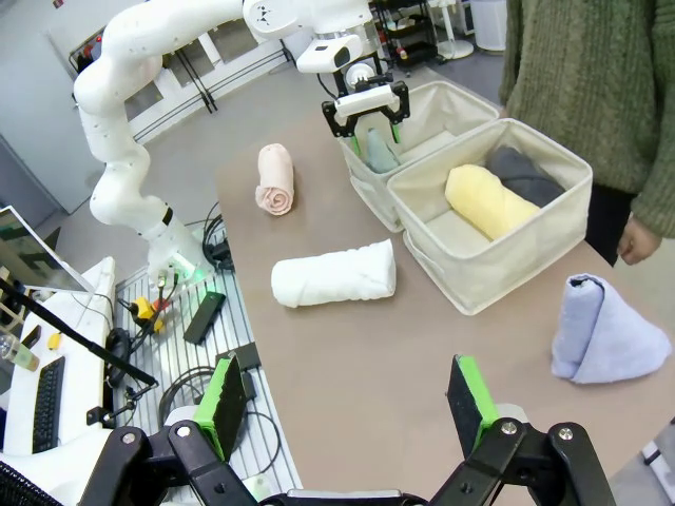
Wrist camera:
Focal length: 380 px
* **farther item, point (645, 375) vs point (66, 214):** point (66, 214)
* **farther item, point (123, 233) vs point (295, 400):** point (123, 233)
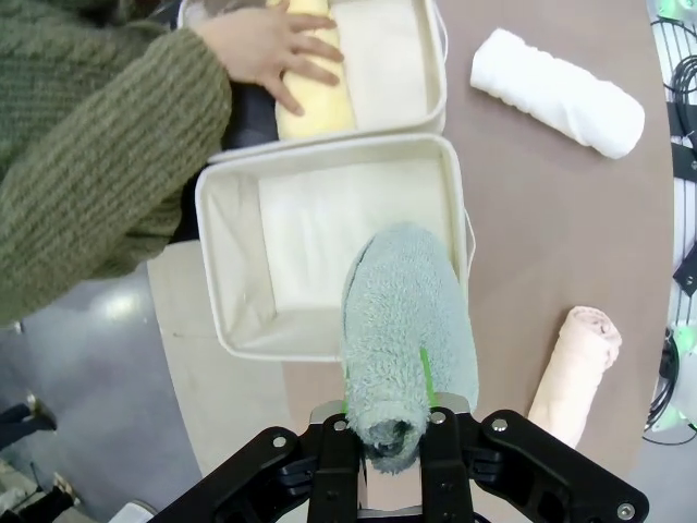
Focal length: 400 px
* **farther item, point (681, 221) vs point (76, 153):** point (681, 221)
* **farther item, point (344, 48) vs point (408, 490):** point (408, 490)
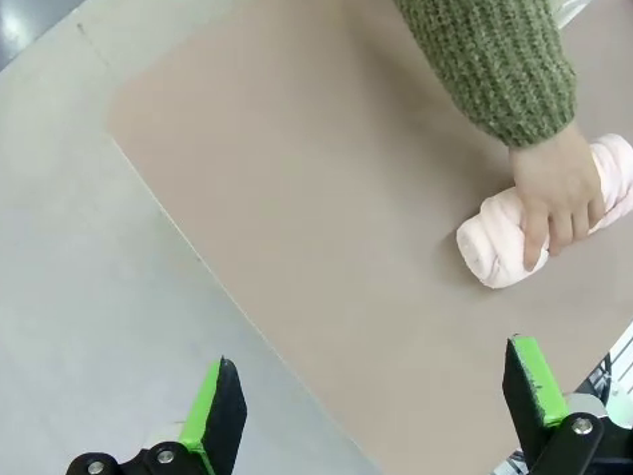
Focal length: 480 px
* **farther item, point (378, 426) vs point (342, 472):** point (342, 472)
